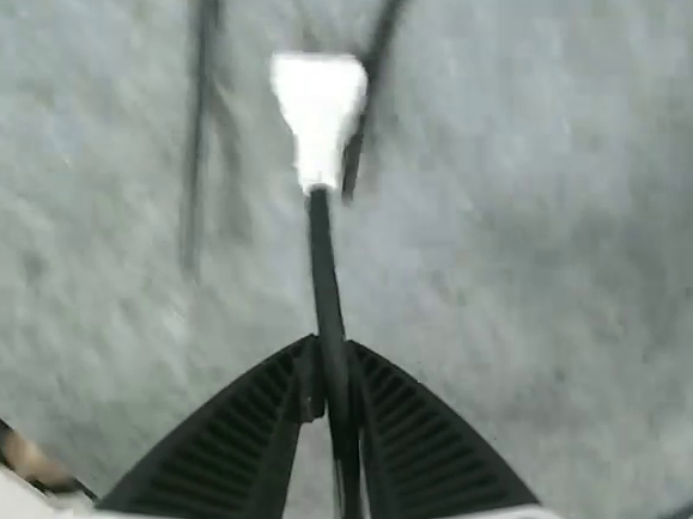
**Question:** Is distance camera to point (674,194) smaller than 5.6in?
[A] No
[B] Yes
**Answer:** A

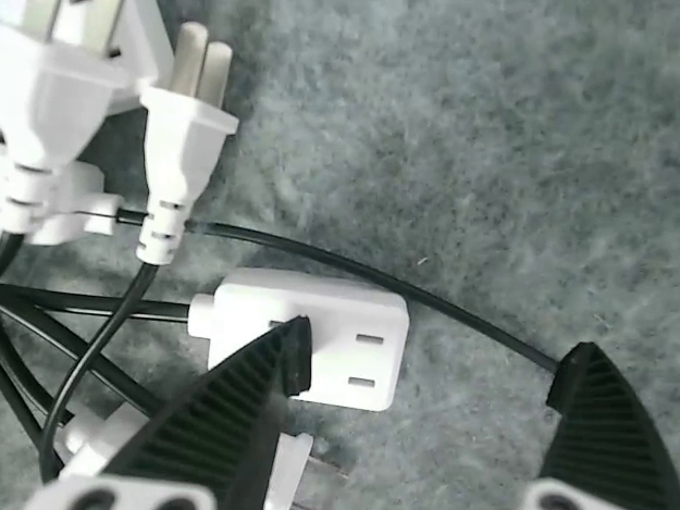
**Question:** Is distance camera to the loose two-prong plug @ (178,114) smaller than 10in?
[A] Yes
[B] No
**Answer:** A

